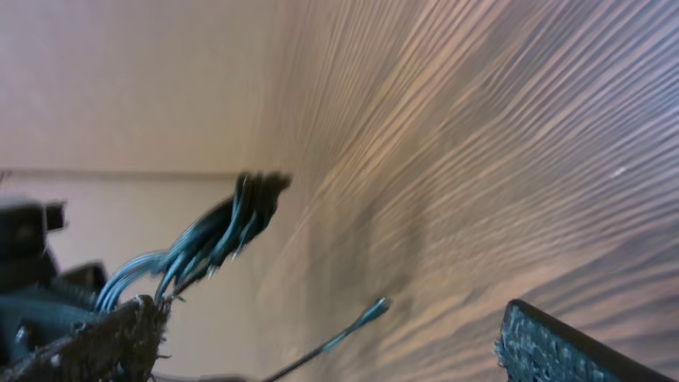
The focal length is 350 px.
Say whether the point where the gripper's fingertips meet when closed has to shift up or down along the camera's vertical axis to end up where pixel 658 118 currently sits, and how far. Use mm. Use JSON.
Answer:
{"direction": "up", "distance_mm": 57}

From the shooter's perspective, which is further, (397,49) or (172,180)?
(172,180)

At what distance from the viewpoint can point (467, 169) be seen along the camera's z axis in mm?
186

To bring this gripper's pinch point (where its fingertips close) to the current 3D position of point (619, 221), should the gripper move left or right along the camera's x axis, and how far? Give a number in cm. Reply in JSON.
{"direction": "right", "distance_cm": 9.9}

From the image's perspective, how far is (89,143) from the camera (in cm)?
83.9

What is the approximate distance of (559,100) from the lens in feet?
0.451

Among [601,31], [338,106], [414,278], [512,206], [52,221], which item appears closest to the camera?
[601,31]

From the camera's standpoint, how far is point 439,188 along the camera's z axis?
209 mm

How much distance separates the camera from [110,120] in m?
0.783

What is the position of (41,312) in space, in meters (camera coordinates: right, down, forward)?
(-0.187, 0.078, 0.216)

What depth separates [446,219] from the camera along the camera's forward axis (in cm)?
20.5

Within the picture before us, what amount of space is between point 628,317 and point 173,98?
0.826 m

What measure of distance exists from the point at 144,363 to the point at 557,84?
17.0 cm

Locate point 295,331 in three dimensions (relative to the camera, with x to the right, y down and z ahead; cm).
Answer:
(-6.6, 22.7, 54.8)

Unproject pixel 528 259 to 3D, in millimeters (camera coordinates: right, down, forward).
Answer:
(86, 31, 153)

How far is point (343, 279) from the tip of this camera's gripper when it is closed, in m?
0.266

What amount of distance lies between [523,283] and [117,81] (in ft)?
2.601

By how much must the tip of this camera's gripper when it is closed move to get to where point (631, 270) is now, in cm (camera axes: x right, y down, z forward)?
(10.1, -0.7, 2.1)

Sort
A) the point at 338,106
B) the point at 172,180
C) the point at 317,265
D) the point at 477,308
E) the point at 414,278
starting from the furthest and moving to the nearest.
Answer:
1. the point at 172,180
2. the point at 317,265
3. the point at 338,106
4. the point at 414,278
5. the point at 477,308

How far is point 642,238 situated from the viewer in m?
0.113

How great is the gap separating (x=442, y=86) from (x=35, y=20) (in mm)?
684

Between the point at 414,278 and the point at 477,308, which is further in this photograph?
the point at 414,278

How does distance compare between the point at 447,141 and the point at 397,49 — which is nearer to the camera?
the point at 447,141

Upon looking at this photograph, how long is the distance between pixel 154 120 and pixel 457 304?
823 millimetres

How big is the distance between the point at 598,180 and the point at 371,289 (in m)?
0.204

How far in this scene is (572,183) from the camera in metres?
0.134

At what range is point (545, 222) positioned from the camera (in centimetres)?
14.5
